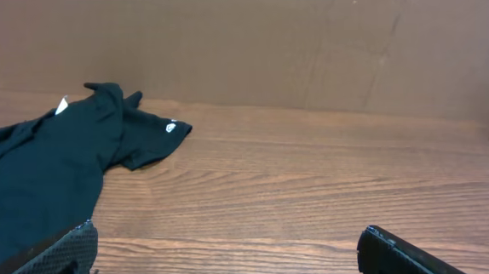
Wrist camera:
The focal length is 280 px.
What's the distance from the claw tips to the fabric at pixel (33, 165)?
I'd put it at 0.319 m.
